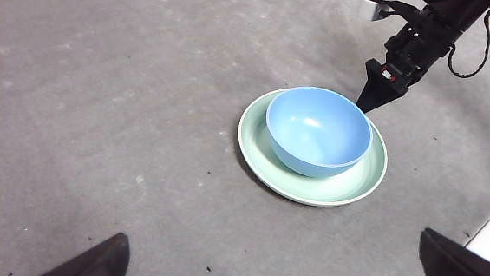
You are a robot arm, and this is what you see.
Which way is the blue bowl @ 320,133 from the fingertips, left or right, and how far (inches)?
Right 2.4in.
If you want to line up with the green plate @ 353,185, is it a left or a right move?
Right.
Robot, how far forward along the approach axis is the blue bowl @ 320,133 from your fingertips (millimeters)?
About 410mm.
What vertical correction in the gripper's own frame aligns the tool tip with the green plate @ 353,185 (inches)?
Down 6.0in.
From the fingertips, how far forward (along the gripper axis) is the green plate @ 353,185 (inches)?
About 13.9in.
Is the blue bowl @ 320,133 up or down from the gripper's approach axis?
Down.
